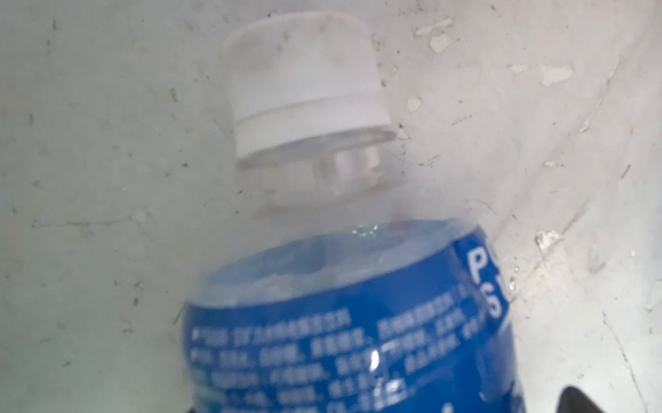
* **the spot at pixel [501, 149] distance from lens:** 11 cm.
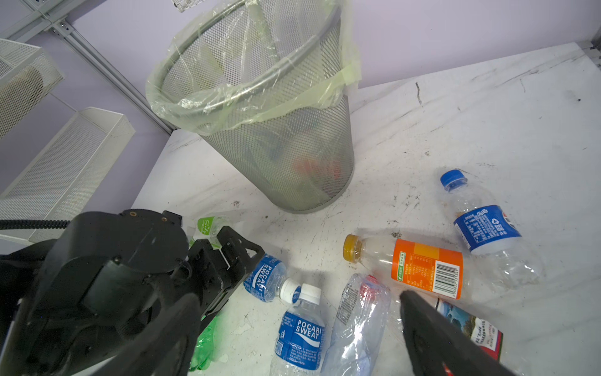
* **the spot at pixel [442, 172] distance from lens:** 37 cm.
